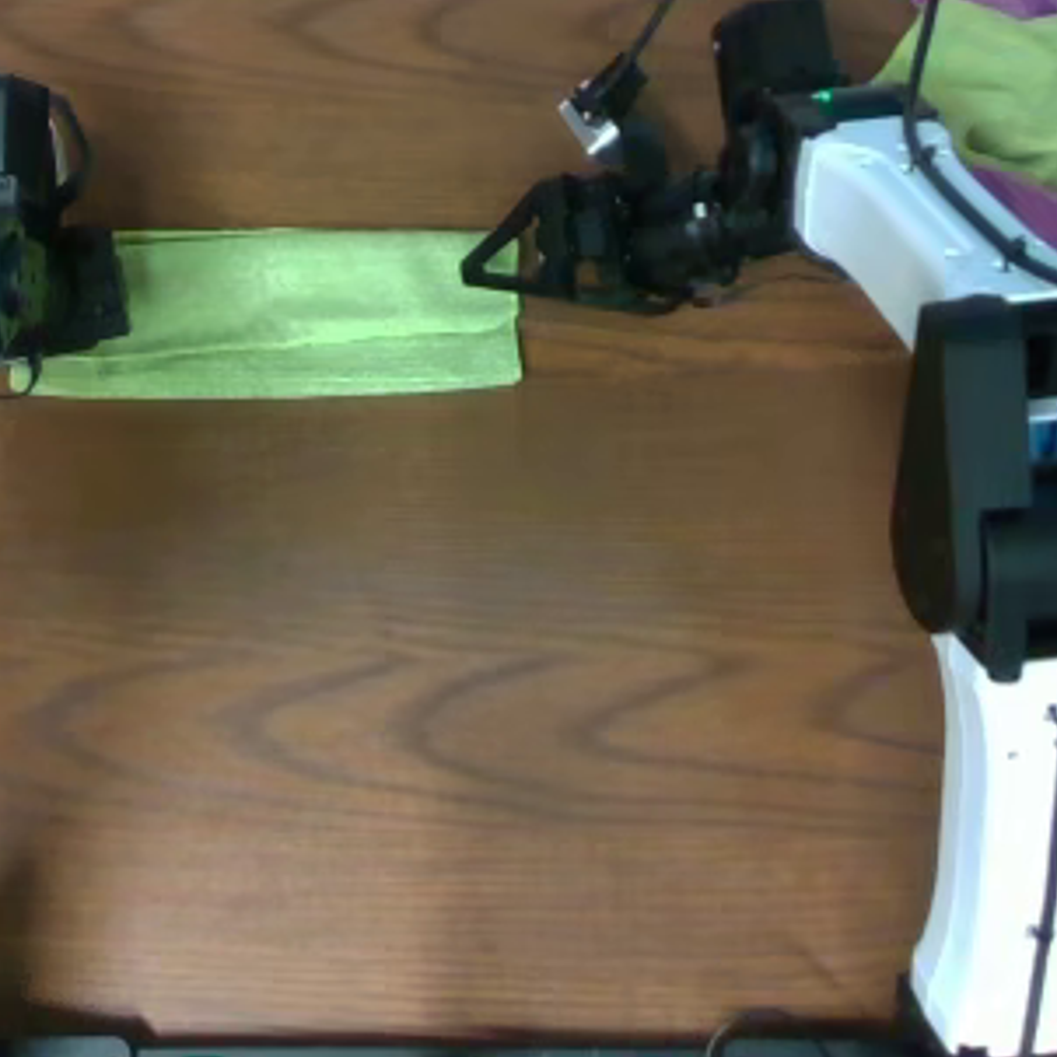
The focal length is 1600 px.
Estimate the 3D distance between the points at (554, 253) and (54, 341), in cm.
27.7
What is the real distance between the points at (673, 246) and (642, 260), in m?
0.020
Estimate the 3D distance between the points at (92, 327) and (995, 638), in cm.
50.1
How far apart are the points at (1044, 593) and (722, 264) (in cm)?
32.8
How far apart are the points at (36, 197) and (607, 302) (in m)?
0.352
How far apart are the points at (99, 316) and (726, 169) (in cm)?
34.8
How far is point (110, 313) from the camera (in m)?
0.875
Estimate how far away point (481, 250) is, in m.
0.906
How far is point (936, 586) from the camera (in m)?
0.596
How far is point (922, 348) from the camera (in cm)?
58.3
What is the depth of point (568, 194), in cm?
86.1
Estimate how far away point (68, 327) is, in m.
0.874
